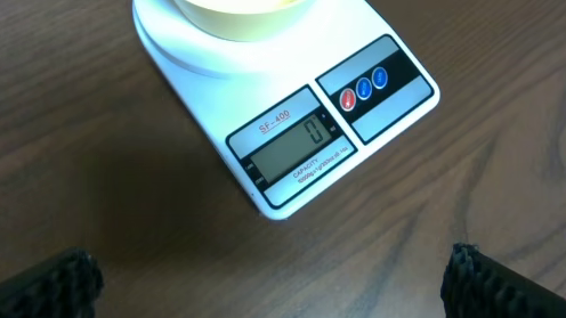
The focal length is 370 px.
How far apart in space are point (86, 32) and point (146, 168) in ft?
0.396

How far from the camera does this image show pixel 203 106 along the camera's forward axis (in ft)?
0.773

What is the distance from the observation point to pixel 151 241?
0.755ft

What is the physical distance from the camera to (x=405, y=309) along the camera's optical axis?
230 millimetres

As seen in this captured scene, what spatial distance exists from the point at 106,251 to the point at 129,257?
15 mm

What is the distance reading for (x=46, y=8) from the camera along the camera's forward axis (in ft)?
0.901

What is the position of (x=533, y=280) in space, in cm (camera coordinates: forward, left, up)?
(24.1, -15.9, -7.7)

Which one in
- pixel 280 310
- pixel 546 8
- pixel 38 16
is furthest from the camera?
pixel 546 8

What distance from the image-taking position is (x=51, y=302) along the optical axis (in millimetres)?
79

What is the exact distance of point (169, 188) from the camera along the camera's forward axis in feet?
0.789

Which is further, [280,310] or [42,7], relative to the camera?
[42,7]

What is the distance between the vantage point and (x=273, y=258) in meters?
0.233

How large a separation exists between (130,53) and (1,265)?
0.527ft

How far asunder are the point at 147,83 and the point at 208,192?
9.2 cm

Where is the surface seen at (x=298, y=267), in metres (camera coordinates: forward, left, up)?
(0.232, -0.009, -0.067)

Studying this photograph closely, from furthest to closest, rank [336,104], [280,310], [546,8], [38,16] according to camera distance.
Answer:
[546,8] > [38,16] > [336,104] > [280,310]

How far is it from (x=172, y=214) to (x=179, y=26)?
0.121 metres

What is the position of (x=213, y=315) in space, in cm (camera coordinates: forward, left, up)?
(22.1, 4.1, -9.2)

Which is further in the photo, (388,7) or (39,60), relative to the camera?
(388,7)

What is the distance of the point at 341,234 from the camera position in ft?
0.788

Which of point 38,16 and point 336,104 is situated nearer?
point 336,104

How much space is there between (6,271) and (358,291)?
0.213 metres

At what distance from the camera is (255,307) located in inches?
8.81
